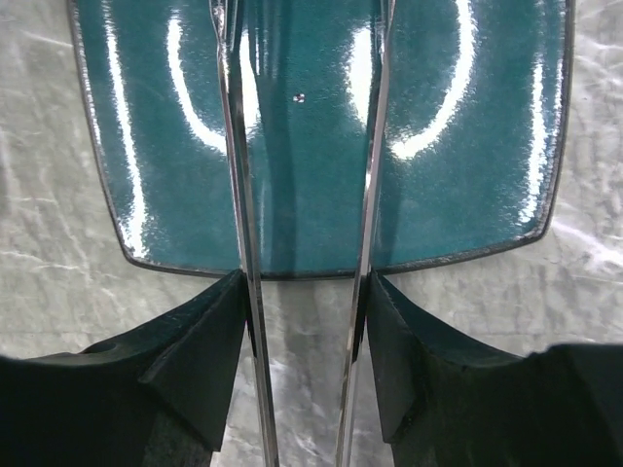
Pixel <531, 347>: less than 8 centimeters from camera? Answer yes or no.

No

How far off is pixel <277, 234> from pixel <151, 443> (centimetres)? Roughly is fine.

10 centimeters

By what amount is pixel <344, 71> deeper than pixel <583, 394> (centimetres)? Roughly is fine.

12 centimeters

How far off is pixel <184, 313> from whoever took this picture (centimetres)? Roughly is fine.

10 centimeters

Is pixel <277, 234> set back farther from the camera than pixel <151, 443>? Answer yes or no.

Yes

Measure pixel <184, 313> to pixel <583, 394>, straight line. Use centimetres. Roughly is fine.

9 centimeters

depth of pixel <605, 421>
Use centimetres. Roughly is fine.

3 centimeters

